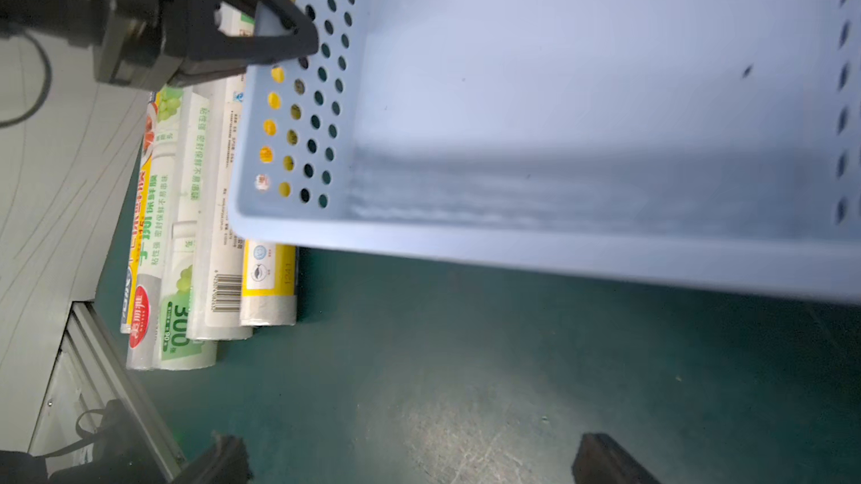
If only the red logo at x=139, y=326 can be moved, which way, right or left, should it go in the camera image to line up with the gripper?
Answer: right
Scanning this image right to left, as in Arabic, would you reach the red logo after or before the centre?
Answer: after
